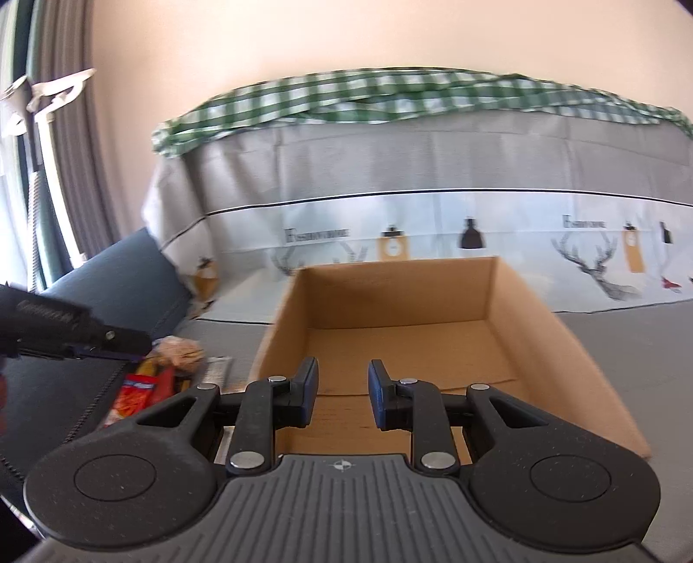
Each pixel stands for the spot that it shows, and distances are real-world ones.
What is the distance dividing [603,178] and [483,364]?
60.2 centimetres

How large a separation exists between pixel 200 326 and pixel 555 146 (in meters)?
0.827

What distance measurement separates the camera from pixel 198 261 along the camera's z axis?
0.606 metres

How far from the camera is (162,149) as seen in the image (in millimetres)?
567

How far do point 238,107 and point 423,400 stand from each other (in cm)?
69.5

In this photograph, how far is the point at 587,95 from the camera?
0.510 m

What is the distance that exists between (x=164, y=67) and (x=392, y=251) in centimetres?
83.1

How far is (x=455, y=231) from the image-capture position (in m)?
0.623

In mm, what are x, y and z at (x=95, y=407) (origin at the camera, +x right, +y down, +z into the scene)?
(-343, 159, 324)

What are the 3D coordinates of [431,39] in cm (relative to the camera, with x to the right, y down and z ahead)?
(21.1, -61.6, 58.9)

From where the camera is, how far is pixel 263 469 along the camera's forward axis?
0.055 m

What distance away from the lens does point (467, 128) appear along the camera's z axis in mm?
570

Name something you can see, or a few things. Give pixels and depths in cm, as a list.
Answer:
- open cardboard box (433, 303): 43.9 cm
- green checked cloth (390, 100): 55.9 cm
- snacks (147, 390): 35.3 cm
- deer-print cloth (433, 225): 62.7 cm

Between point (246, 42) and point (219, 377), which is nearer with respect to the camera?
point (219, 377)

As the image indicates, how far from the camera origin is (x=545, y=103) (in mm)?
526

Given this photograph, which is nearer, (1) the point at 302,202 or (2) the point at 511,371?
(2) the point at 511,371

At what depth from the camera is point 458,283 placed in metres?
0.421

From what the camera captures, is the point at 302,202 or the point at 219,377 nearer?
the point at 219,377
